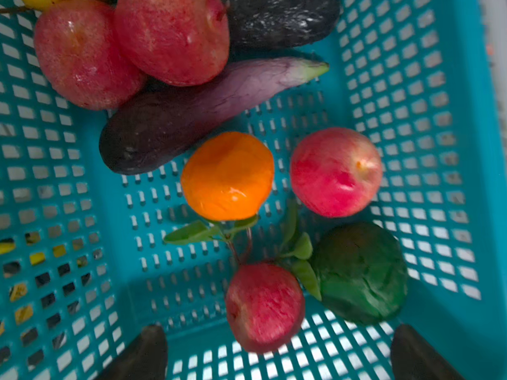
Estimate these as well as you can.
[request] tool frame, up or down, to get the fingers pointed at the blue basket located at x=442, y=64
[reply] up
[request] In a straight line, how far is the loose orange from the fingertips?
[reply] approx. 93 mm
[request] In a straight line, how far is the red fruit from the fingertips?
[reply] approx. 81 mm
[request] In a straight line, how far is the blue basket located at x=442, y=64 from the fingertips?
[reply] approx. 154 mm
